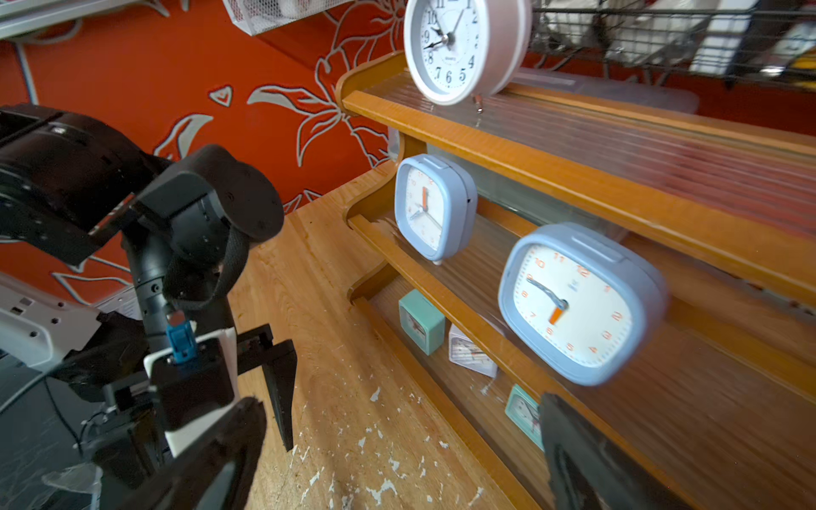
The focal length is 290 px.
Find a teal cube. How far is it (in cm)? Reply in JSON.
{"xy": [422, 327], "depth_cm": 36.1}
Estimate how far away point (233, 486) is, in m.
0.082
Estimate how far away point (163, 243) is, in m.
0.213
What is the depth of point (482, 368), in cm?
35.2
